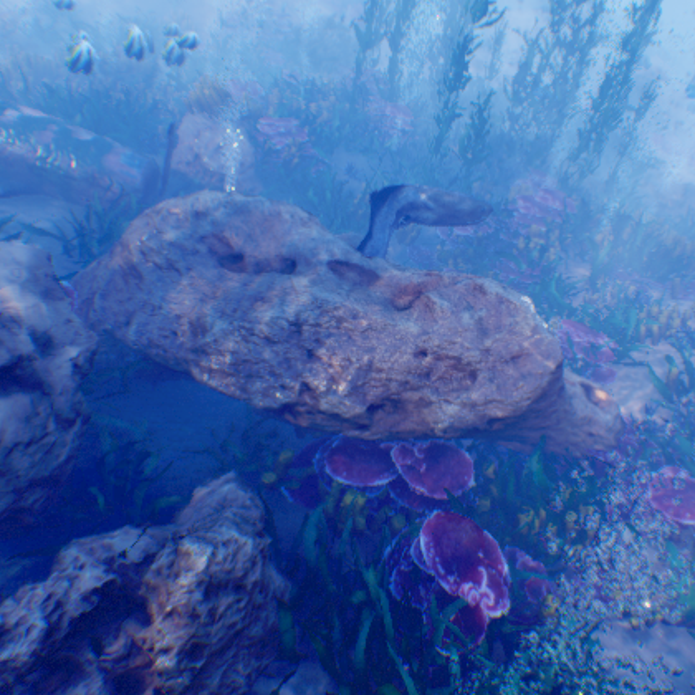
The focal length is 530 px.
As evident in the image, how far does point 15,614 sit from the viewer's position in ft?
13.9

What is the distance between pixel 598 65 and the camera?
1172 inches

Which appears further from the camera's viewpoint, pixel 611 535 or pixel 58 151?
pixel 58 151

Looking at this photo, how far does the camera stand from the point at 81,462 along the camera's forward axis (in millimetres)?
6244

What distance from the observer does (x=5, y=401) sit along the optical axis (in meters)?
4.70

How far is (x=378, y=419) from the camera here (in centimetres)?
616

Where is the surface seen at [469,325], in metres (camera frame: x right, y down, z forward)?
(1.40, -0.27, 5.87)

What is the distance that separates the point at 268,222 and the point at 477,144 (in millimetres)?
7305

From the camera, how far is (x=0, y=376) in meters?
4.81

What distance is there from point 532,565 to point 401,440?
2005mm

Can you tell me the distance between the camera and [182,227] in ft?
22.9

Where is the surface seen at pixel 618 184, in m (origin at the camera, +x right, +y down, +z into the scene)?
(9.83, -5.94, 17.59)

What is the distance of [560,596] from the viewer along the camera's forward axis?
5411 millimetres

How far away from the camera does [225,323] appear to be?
6374mm

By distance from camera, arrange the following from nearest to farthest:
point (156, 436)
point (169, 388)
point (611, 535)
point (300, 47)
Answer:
point (611, 535) → point (156, 436) → point (169, 388) → point (300, 47)

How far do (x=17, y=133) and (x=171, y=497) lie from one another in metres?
7.64

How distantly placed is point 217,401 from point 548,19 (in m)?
38.2

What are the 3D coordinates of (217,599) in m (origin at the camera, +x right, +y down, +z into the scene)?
(-0.87, 1.75, 4.08)

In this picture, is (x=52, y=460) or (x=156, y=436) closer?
(x=52, y=460)

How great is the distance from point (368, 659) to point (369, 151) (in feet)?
40.2

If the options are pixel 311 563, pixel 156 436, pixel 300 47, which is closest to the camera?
pixel 311 563

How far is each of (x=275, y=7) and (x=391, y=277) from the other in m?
20.7

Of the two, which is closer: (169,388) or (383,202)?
(169,388)
